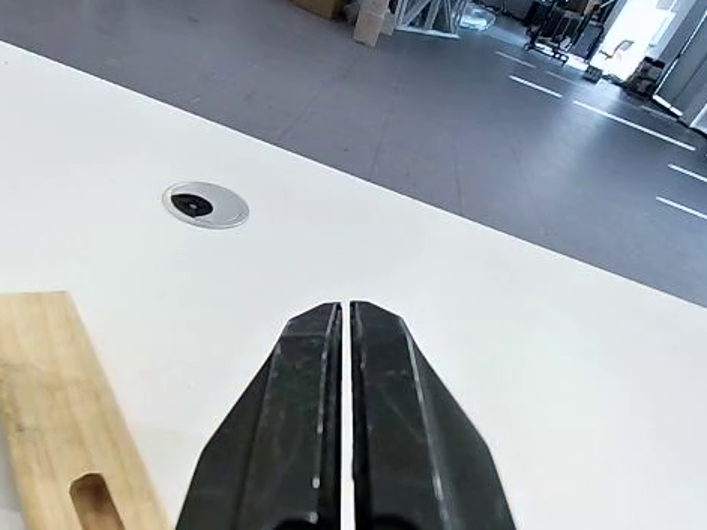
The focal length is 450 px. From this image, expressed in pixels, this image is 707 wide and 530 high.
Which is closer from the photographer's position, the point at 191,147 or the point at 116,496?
the point at 116,496

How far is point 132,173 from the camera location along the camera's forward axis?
329 millimetres

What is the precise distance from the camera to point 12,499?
0.151 meters

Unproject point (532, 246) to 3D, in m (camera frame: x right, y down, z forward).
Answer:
(0.169, -0.017, 0.434)

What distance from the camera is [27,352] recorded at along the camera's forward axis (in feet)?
0.579

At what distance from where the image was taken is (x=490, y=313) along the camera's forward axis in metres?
0.330

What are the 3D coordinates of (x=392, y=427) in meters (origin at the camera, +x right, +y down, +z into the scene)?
(0.005, 0.022, 0.061)

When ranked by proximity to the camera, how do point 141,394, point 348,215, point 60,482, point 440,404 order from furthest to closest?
point 348,215, point 141,394, point 60,482, point 440,404

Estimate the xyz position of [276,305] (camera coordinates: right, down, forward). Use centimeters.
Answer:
(-4.5, 2.4, 26.9)

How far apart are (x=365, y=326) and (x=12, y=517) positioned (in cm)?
15.4

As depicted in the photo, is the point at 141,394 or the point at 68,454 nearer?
the point at 68,454

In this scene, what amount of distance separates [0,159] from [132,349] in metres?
0.182

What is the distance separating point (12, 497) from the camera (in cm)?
15.2

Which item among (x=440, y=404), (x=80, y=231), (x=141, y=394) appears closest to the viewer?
(x=440, y=404)

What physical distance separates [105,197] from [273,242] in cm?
11.0

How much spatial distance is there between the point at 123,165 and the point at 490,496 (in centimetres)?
34.5

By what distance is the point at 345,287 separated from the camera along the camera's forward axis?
302 mm

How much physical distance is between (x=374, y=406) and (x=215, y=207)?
0.288 metres

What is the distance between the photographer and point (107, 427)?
6.36 inches

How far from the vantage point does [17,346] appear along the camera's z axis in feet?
0.580

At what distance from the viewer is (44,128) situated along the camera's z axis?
1.111ft

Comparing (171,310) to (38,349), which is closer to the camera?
(38,349)
